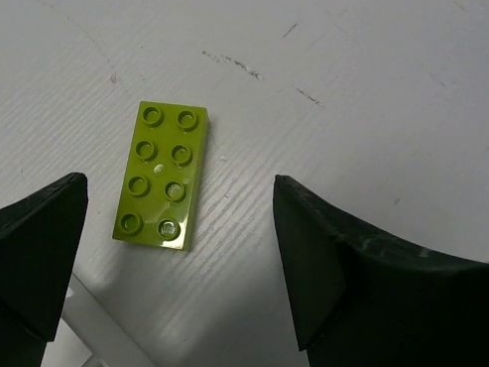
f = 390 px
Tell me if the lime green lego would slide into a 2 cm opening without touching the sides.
no
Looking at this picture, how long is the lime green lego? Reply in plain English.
I'd guess 6.2 cm.
